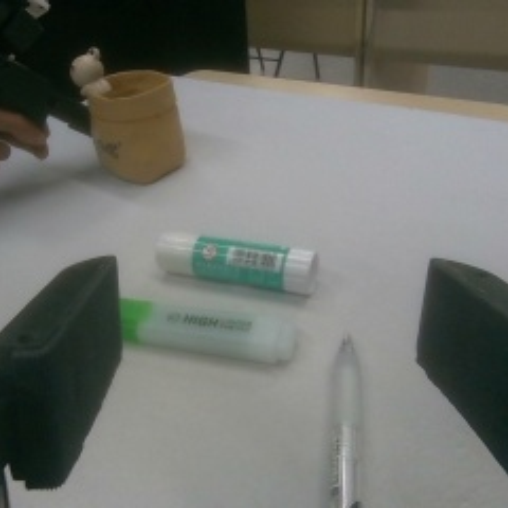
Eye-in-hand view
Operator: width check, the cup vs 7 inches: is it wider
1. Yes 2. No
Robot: 2.
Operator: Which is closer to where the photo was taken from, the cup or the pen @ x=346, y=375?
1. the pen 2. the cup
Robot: 1.
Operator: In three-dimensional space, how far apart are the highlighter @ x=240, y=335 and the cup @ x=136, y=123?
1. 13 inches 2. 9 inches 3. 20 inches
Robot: 2.
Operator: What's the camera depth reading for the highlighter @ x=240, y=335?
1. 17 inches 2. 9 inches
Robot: 2.
